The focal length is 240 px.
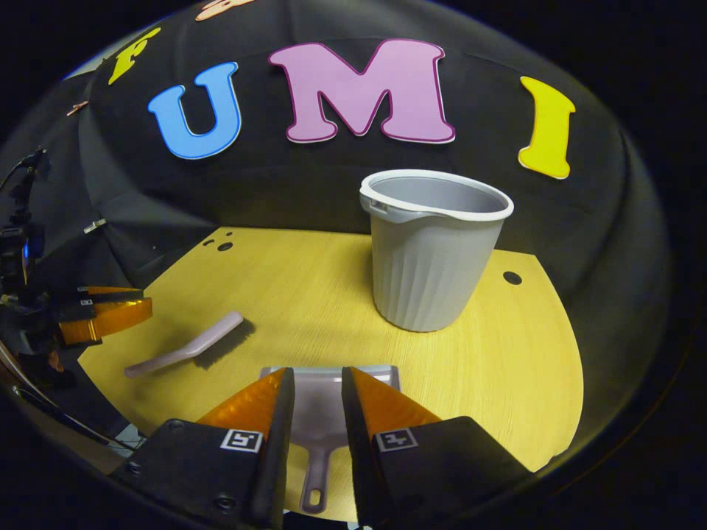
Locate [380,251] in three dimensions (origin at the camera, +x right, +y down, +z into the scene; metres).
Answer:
(0.042, -0.024, 0.365)

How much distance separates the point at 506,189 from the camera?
0.467 metres

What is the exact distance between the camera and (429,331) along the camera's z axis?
422 mm

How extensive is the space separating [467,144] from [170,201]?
0.974 m

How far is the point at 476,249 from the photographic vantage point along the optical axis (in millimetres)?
281

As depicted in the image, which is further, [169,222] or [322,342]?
[169,222]

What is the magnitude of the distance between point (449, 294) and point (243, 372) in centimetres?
38.4

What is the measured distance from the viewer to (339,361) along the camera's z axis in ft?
1.251

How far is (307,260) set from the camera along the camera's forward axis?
655 millimetres

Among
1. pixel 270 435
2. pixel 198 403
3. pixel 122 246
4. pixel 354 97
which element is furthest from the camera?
pixel 122 246

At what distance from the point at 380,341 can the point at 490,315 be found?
0.243 m

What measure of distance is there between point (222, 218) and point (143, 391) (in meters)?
0.683

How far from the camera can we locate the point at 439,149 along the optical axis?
438 mm

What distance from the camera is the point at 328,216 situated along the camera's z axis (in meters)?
0.679

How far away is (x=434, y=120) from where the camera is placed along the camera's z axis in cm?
38.0

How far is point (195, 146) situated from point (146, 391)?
718mm

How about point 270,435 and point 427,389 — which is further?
point 427,389

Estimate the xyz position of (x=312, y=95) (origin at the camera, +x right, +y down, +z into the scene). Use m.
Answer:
(-0.064, -0.406, 0.369)

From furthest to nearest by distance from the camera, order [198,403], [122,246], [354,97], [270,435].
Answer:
1. [122,246]
2. [354,97]
3. [198,403]
4. [270,435]

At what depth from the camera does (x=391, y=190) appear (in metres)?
0.421

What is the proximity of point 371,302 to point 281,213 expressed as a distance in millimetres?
423

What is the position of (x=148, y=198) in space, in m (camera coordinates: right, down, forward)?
(-0.788, -0.315, 0.631)
